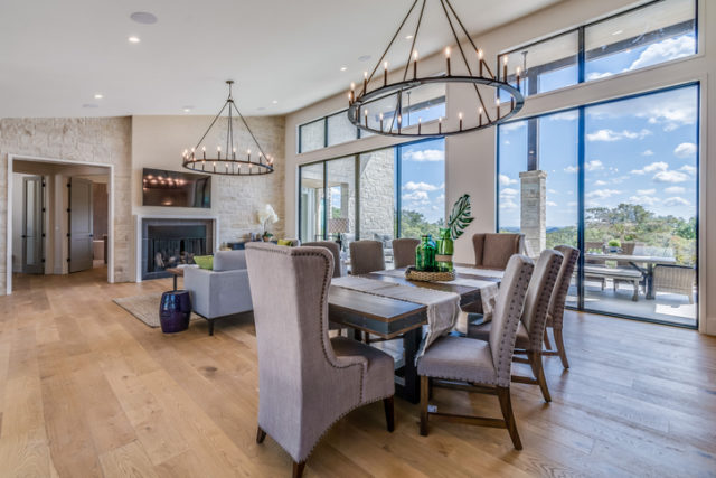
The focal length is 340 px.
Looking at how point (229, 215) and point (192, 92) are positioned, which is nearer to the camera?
point (192, 92)

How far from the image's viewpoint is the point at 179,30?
372cm

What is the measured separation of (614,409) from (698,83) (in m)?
3.80

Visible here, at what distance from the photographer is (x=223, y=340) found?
3.45 metres

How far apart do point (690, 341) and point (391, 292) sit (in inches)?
133

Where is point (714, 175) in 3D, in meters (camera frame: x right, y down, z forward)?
(3.75, -0.67, 3.62)

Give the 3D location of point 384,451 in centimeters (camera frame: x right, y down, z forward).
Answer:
(13, 108, 175)

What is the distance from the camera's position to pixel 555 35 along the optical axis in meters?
4.66

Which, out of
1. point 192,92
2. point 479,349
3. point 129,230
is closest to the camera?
point 479,349

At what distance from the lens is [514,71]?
525 cm

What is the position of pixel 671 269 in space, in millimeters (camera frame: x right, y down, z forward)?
(3652, 352, 4004)

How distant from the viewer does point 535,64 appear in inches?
191

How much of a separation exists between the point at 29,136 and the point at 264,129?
4.40m

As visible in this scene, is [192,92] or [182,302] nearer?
[182,302]

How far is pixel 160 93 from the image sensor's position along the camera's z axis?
556cm

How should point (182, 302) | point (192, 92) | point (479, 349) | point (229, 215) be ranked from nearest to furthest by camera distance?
point (479, 349)
point (182, 302)
point (192, 92)
point (229, 215)

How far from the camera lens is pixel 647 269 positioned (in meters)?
4.17

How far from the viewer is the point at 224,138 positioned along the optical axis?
8.01 meters

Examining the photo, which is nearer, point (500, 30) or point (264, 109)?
point (500, 30)

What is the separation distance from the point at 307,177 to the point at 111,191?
13.3 feet

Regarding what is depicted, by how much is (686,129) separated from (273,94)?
6.23 meters

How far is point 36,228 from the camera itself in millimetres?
7828

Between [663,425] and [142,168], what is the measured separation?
8.25 metres
